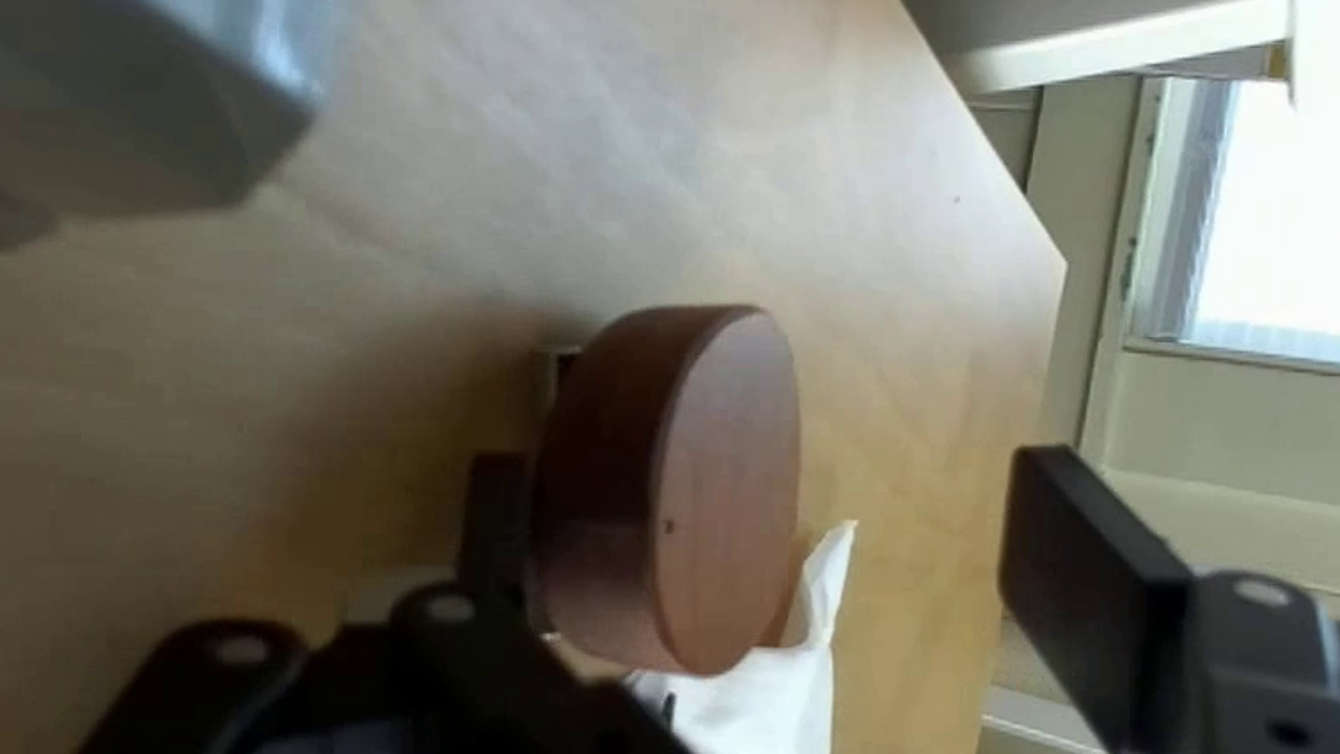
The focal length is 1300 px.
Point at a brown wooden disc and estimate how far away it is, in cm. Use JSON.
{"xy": [670, 444], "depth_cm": 15.8}
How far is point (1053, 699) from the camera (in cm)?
111.6
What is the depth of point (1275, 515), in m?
1.09
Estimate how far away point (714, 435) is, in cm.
17.0
